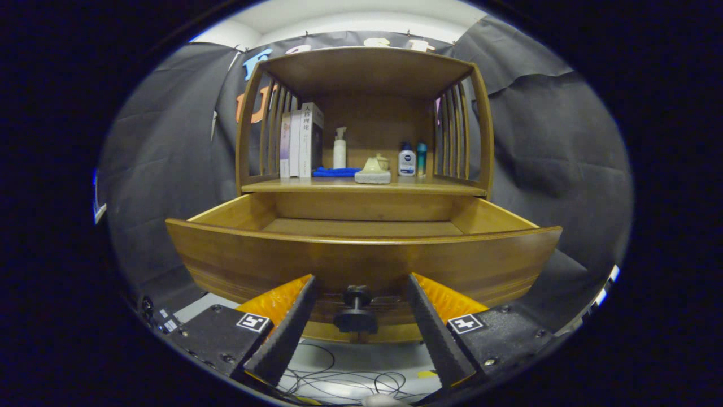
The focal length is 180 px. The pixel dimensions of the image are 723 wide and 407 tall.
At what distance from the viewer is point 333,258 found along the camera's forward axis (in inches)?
5.40

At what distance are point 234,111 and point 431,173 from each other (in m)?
1.22

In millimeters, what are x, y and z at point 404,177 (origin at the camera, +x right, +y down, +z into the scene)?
(121, -105, 564)

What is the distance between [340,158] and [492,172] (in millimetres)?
464

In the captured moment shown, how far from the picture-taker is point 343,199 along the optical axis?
0.45 m

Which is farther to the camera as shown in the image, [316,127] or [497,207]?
[316,127]

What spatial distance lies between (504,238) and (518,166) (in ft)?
2.54

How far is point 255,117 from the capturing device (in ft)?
2.58

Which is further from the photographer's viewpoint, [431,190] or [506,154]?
[506,154]

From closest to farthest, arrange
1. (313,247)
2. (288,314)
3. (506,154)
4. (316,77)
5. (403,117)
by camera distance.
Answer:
(288,314) < (313,247) < (316,77) < (403,117) < (506,154)

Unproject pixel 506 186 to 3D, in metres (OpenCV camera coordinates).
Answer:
(0.694, -0.113, 0.699)

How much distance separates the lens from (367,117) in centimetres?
59.5

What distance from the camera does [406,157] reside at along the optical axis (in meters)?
0.59

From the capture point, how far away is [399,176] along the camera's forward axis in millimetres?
619

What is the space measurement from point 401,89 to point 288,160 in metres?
0.47

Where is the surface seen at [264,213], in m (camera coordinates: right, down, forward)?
(-0.249, 0.022, 0.391)

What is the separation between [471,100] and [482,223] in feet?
3.29

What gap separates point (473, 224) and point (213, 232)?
0.44 meters

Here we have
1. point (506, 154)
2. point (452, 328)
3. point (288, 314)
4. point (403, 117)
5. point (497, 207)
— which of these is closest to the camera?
point (452, 328)

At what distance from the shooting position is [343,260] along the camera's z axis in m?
0.14

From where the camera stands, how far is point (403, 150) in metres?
0.60

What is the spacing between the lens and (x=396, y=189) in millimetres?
328

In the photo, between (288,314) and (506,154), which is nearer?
(288,314)
